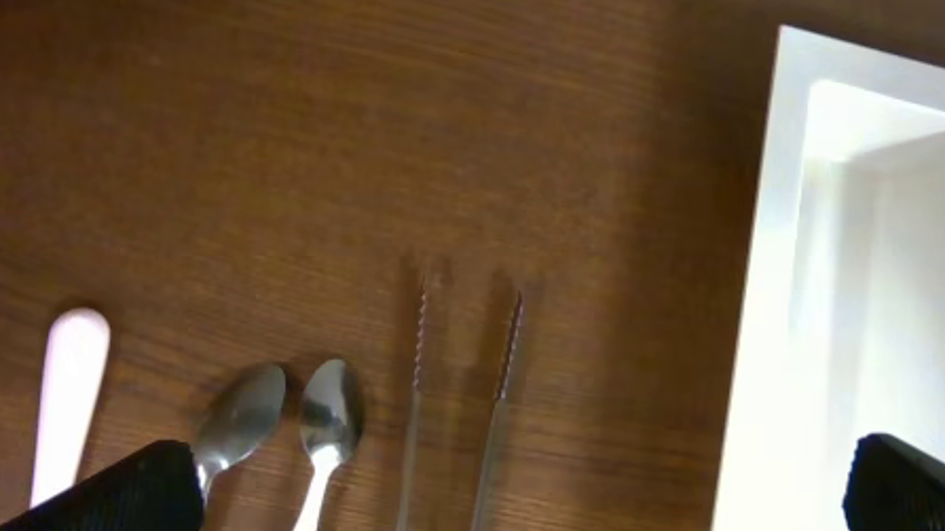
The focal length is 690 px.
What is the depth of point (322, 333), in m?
0.287
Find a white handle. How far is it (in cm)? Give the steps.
Location: (77, 337)
Endpoints: (40, 405), (92, 412)
Size in the image = sqrt((92 - 40)^2 + (412 - 405)^2) = 52 px
Real size: about 2.0 cm
Distance from the camera = focal length * real size / size in the image = 690 * 2.0 / 52 = 26.5 cm
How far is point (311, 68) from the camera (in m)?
0.311
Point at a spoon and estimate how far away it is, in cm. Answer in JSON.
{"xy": [237, 428], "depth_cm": 26.5}
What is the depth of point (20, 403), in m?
0.268
